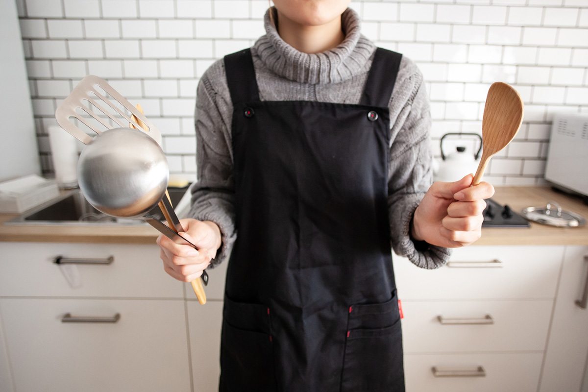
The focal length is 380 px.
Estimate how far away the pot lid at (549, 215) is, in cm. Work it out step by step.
Endpoints: (521, 210), (585, 221)
Actual size ≈ 21.5 cm
Size in the image = √((585 − 521)² + (221 − 210)²) = 65 px
Depth = focal length × actual size ÷ size in the image = 380 × 21.5 ÷ 65 = 125.7 cm
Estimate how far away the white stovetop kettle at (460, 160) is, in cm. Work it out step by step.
Endpoints: (455, 132), (455, 181)
Actual size ≈ 17.0 cm
Size in the image = 181 − 132 = 49 px
Depth = focal length × actual size ÷ size in the image = 380 × 17.0 ÷ 49 = 131.8 cm
